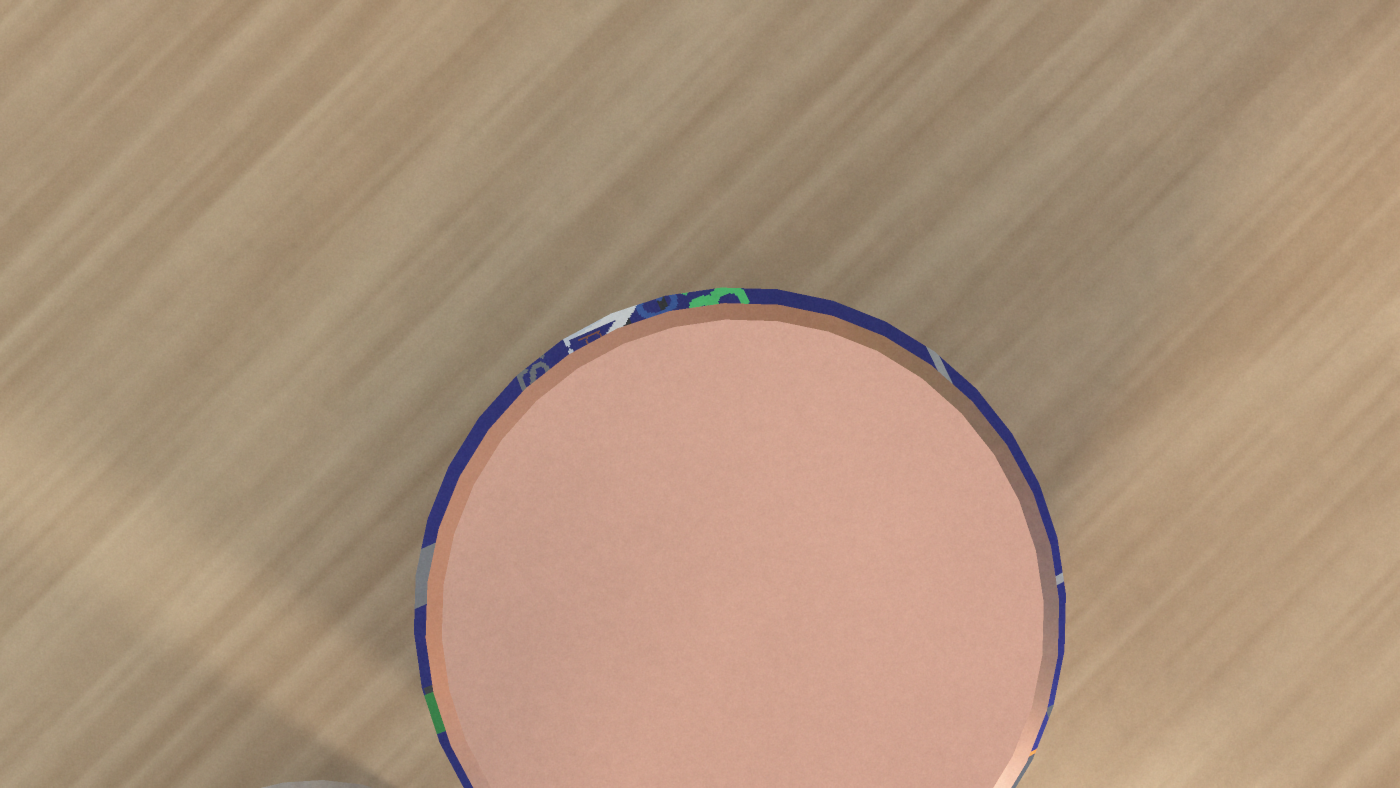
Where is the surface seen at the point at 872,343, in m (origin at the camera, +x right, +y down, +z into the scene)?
(0.020, -0.006, 0.322)

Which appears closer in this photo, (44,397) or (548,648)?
(548,648)

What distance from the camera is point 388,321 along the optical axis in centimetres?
43.2

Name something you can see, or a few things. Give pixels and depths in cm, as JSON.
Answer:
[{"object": "jar", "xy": [739, 563], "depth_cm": 32.0}]

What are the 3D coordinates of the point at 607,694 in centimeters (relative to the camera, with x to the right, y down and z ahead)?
(-1.0, 3.4, 32.0)

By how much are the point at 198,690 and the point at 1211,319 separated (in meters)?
0.164

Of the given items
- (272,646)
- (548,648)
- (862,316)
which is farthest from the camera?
(272,646)

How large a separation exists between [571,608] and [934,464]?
0.145 ft

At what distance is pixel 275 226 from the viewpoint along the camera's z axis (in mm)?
432

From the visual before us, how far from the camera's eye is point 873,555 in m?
0.320

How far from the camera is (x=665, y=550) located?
1.051 ft

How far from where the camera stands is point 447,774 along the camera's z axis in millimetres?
429

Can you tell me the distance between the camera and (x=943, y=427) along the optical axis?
321 mm

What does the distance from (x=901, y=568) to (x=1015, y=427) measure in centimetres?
11.5

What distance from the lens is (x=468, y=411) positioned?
0.431m

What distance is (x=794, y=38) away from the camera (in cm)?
43.3

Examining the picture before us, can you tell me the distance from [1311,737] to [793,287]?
104mm

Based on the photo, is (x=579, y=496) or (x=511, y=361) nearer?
(x=579, y=496)
